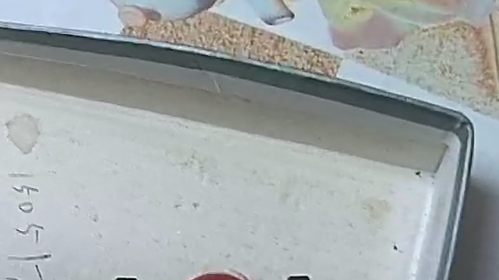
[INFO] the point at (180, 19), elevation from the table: 0 centimeters.
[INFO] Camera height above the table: 14 centimeters.
